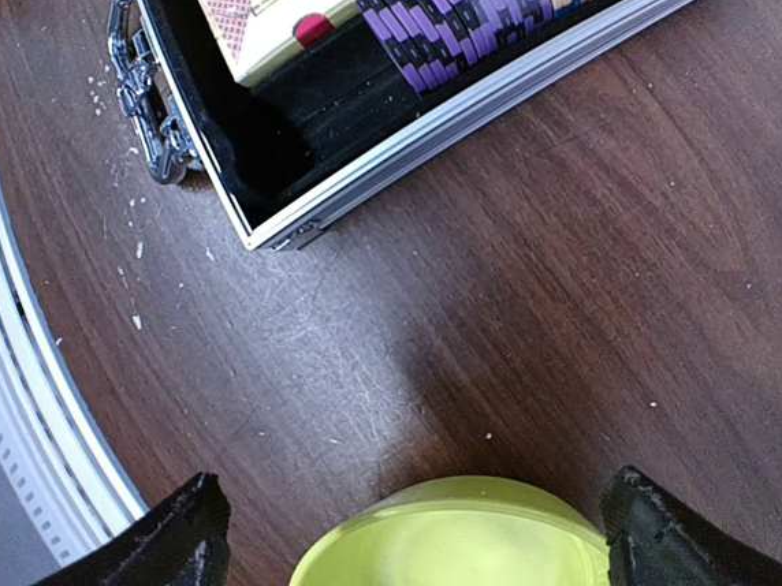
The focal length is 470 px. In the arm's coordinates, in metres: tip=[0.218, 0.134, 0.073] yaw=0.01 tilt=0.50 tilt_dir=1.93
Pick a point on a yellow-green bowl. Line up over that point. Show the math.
Yellow-green bowl: at (458, 530)
Spot straight below the gripper: (450, 417)
Offset right in the picture ≈ 0.004 m
Offset up in the picture ≈ -0.045 m
Picture right, in the arm's axes = (cos(yaw), sin(yaw)) = (cos(0.01), sin(0.01)) = (1.000, 0.010)
Picture up, in the arm's axes = (-sin(yaw), cos(yaw)) = (-0.010, 1.000)
Move = offset right × picture right + offset up × picture up = 0.004 × (1.000, 0.010) + (-0.045) × (-0.010, 1.000) = (0.004, -0.045) m
Target = tip + move = (0.218, 0.134) + (0.004, -0.045) = (0.222, 0.089) m
Distance to move = √(0.004² + (-0.045)²) = 0.045 m
Lined up to begin with (within 0.02 m)? 0.045 ≥ 0.02, so no
